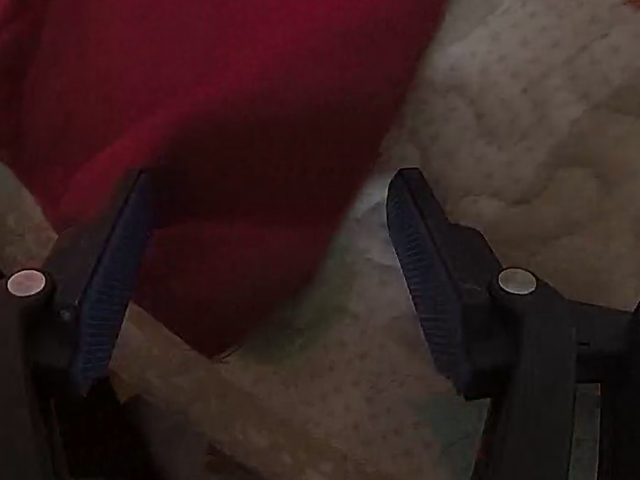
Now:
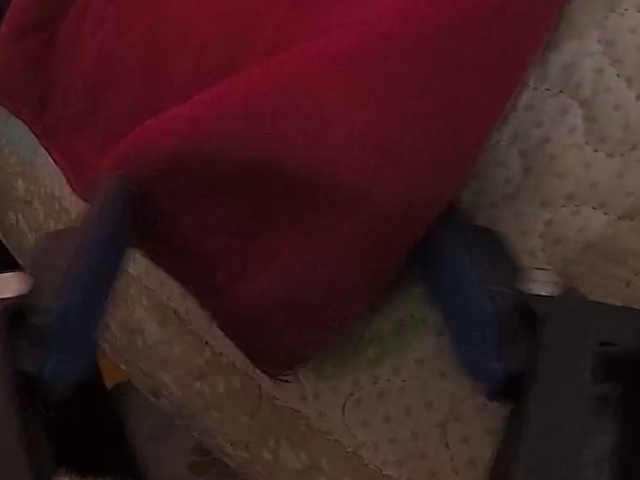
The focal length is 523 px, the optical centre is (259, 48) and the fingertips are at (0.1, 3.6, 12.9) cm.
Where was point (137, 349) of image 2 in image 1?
[128, 355]
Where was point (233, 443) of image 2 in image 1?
[215, 429]
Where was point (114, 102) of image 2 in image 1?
[72, 135]
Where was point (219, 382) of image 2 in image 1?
[191, 375]
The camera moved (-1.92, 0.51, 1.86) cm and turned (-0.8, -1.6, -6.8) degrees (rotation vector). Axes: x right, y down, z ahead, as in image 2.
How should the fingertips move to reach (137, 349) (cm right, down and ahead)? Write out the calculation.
Same point in image 1: (128, 355)
Lens distortion: too large to triangulate
Depth ≈ 14.2 cm
Right of the camera ≈ -3.8 cm
Down from the camera ≈ 9.5 cm
From the fingertips = (right, down, depth) − fingertips = (-3.8, 9.5, 14.2) − (0.1, 3.6, 12.9) = (-3.9, 5.9, 1.3) cm
Between the fingers? no
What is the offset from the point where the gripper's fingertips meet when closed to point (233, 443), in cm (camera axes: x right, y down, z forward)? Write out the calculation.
Same point in image 1: (215, 429)
Lens distortion: too large to triangulate
Depth ≈ 10.9 cm
Right of the camera ≈ -0.7 cm
Down from the camera ≈ 10.4 cm
From the fingertips = (right, down, depth) − fingertips = (-0.7, 10.4, 10.9) − (0.1, 3.6, 12.9) = (-0.8, 6.8, -2.0) cm
Between the fingers? no
